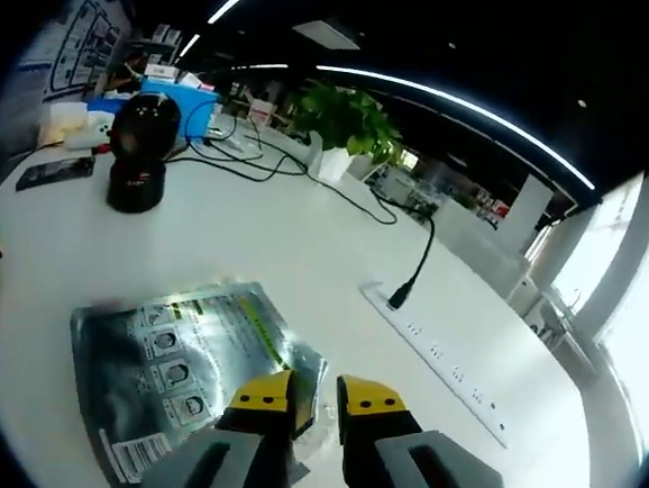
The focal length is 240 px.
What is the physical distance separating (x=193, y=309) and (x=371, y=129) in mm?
627

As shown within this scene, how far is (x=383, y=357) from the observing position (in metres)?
0.208

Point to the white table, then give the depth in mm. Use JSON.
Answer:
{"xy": [291, 247], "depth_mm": 304}

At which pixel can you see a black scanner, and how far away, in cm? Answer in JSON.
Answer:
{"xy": [143, 134], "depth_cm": 18.2}

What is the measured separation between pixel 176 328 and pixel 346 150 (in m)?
0.667

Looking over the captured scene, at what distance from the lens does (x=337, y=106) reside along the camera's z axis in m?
0.593

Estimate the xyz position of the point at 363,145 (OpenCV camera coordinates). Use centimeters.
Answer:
(10.8, -27.9, 62.7)

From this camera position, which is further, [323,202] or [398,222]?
[398,222]

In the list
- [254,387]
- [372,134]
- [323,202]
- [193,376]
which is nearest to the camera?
[254,387]

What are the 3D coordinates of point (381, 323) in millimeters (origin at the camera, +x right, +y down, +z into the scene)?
(64, 88, 251)

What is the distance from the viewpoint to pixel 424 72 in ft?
9.277

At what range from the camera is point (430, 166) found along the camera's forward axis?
15.042ft

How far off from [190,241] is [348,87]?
586.8 centimetres

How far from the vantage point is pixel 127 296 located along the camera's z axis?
13.5 cm

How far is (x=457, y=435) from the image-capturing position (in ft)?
0.470

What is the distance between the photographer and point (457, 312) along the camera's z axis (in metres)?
0.363

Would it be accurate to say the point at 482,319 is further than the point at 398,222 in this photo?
No

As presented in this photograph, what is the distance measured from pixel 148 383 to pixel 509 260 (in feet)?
3.201

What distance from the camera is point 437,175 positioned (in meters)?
4.550
